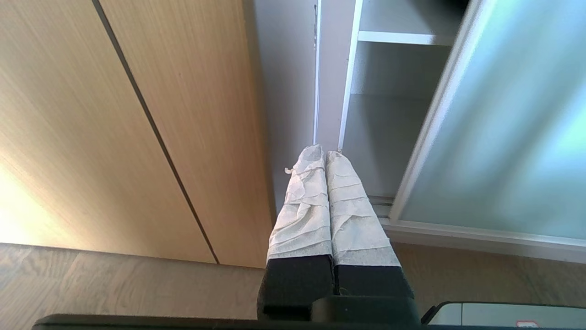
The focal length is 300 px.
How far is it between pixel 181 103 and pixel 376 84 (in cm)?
84.1

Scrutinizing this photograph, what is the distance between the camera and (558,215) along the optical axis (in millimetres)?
715

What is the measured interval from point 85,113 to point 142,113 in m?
0.088

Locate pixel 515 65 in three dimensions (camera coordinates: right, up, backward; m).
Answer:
(0.342, 0.161, -0.454)

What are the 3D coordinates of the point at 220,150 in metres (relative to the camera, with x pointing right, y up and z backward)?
(-0.109, 0.030, -0.453)

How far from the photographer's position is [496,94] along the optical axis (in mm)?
494

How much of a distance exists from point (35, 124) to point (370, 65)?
0.909 m

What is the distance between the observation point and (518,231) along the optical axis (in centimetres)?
77.4

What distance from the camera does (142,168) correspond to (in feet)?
1.656

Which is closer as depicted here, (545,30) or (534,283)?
(545,30)

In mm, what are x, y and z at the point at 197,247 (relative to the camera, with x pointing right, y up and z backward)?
(-227, -184, -710)

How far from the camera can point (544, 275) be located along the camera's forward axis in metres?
0.737

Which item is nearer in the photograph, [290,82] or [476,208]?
[290,82]

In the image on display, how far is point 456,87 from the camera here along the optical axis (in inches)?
19.45

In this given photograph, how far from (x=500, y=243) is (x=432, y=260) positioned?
19.4 cm

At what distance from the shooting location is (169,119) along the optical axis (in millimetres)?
417

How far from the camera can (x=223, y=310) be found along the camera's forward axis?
70.6 centimetres

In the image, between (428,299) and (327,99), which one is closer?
(327,99)

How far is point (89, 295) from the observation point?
2.404 ft

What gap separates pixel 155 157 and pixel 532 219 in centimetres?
87.0

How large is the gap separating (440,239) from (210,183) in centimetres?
63.0
